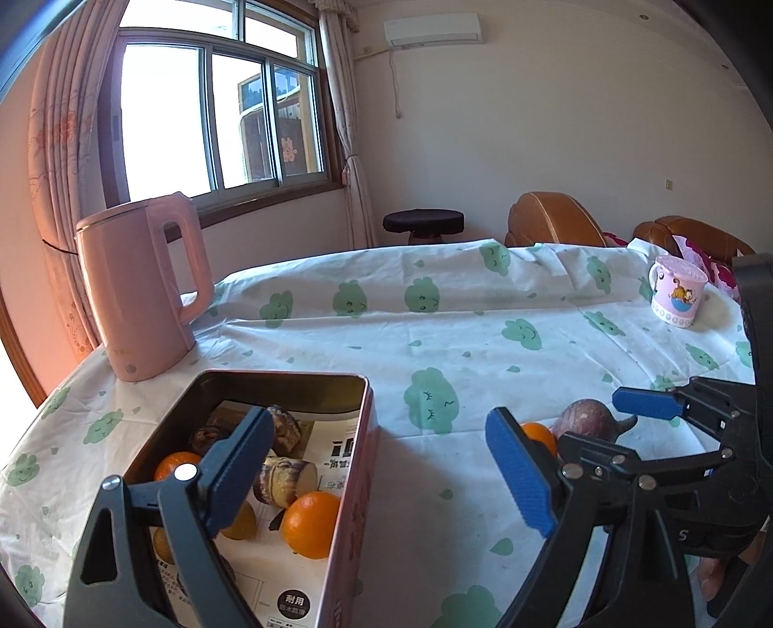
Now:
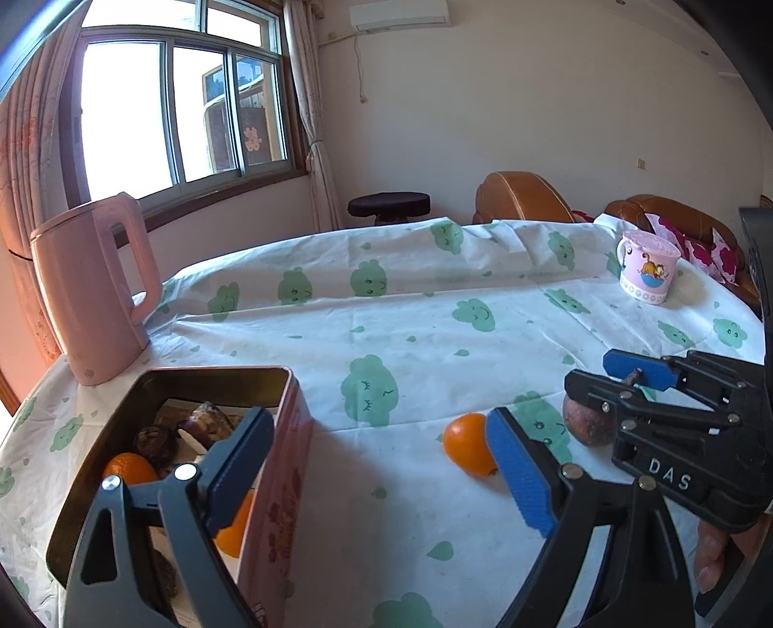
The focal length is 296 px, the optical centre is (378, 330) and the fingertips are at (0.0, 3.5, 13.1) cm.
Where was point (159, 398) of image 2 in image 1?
[215, 399]
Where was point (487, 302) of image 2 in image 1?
[532, 322]
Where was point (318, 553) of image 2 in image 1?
[387, 551]
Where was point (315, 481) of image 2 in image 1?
[383, 483]
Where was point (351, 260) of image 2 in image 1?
[405, 276]
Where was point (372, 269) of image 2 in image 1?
[425, 286]
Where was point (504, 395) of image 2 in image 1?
[553, 409]
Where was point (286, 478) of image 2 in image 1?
[363, 479]
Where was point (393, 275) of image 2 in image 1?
[445, 293]
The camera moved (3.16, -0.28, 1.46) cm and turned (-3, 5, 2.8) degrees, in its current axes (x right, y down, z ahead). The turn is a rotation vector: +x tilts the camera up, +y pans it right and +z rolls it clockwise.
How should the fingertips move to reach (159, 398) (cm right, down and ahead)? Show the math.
Same point in image 1: (215, 399)
Lens distortion: too large to triangulate
Estimated depth ≈ 20.4 cm
Right of the camera ≈ -19.3 cm
Down from the camera ≈ 6.0 cm
Offset = (right, down, depth) − fingertips = (-19.3, 6.0, 20.4) − (0.0, 3.5, 13.1) = (-19.3, 2.5, 7.3) cm
If I closed now, would that point be between the fingertips? no
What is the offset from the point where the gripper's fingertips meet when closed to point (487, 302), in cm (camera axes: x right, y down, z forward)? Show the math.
Same point in image 1: (532, 322)
Lens distortion: too large to triangulate
Estimated depth ≈ 31.9 cm
Right of the camera ≈ 12.4 cm
Down from the camera ≈ -3.2 cm
Offset = (right, down, depth) − fingertips = (12.4, -3.2, 31.9) − (0.0, 3.5, 13.1) = (12.4, -6.7, 18.8) cm
If I closed now, would that point be between the fingertips? no
